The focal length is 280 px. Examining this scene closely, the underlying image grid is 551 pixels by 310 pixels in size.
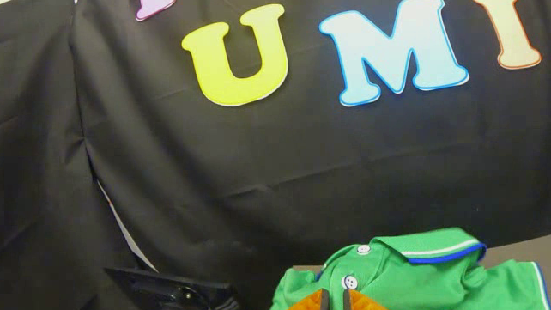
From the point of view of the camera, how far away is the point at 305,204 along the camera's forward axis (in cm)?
83.1

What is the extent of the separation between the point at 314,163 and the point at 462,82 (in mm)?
493

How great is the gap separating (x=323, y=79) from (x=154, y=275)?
0.663m

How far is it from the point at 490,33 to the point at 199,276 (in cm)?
132.4

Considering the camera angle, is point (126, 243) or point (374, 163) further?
point (126, 243)

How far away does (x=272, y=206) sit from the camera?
854 mm

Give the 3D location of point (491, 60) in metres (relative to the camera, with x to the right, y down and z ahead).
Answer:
(0.554, -0.314, 0.552)

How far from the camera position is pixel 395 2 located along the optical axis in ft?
1.990

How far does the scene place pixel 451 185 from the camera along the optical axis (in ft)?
2.256

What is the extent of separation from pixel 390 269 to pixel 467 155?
69.1 cm

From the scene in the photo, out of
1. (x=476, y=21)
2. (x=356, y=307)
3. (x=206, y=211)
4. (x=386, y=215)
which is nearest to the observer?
(x=356, y=307)

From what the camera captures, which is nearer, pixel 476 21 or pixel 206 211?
pixel 476 21

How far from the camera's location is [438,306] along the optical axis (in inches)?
4.33

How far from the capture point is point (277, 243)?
0.882 metres

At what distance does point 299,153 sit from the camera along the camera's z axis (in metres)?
0.803

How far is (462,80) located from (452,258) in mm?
677

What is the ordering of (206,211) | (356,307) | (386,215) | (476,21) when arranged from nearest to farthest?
(356,307)
(476,21)
(386,215)
(206,211)

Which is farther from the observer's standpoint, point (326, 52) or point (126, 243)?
point (126, 243)

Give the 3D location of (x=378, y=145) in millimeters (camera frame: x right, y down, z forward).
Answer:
(281, -32, 733)

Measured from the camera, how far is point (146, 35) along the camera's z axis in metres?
0.784

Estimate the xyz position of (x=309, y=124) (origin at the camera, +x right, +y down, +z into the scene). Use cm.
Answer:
(9.2, -10.0, 78.0)

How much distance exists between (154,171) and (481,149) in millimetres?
1008

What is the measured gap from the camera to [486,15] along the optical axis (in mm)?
517
